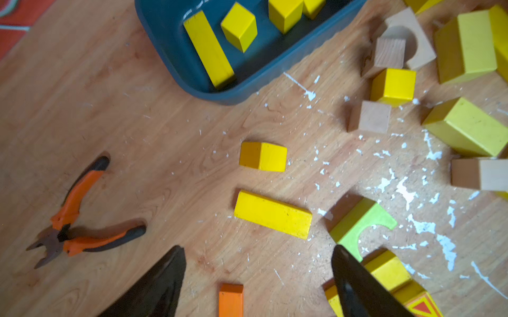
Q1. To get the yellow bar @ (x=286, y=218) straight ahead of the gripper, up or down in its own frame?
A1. down

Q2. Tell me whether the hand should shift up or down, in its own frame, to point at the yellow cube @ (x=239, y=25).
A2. up

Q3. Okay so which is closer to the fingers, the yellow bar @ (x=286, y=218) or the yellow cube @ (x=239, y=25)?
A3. the yellow bar

